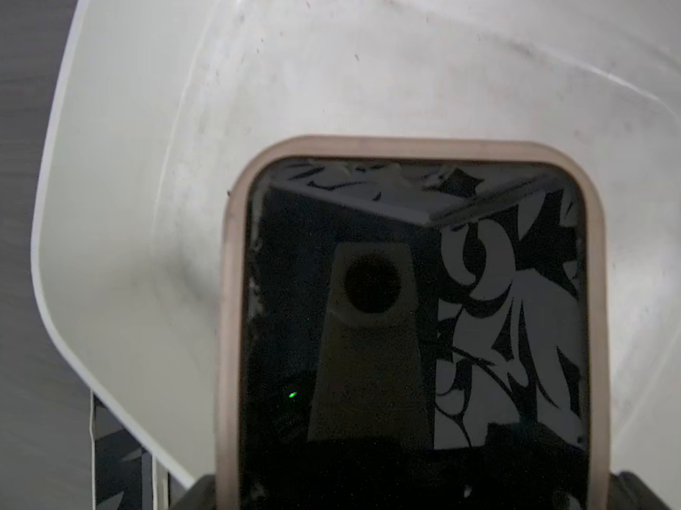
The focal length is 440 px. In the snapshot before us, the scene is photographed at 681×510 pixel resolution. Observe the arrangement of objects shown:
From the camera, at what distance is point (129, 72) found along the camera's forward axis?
30.6cm

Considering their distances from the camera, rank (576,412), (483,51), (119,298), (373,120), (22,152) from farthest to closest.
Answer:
(22,152)
(119,298)
(373,120)
(483,51)
(576,412)

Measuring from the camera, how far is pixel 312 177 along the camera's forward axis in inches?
3.57

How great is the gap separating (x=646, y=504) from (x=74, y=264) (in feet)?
1.055

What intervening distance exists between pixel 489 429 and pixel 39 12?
0.520 m

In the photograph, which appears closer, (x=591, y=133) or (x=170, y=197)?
(x=591, y=133)

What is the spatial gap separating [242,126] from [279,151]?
250 millimetres

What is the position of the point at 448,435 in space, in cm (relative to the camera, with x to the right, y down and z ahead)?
(2.2, 3.4, 8.7)

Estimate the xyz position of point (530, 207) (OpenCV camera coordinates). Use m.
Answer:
(0.039, -0.009, 0.085)

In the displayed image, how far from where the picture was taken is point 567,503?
82 millimetres

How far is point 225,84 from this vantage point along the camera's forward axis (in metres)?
0.336

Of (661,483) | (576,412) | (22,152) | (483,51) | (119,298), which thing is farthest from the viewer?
(22,152)

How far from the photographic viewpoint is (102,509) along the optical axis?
16.71 inches

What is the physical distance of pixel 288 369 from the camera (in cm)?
9.2

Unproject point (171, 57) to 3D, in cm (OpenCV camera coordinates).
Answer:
(-10.6, -12.1, 31.8)

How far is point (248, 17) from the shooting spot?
0.321 metres

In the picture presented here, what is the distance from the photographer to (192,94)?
34.0 cm

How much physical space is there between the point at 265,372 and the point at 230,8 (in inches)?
11.80

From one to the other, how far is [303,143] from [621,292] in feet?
0.583

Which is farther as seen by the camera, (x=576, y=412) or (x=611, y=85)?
(x=611, y=85)

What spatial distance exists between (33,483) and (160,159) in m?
0.351

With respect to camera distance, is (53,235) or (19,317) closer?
(53,235)

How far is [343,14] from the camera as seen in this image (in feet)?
0.904
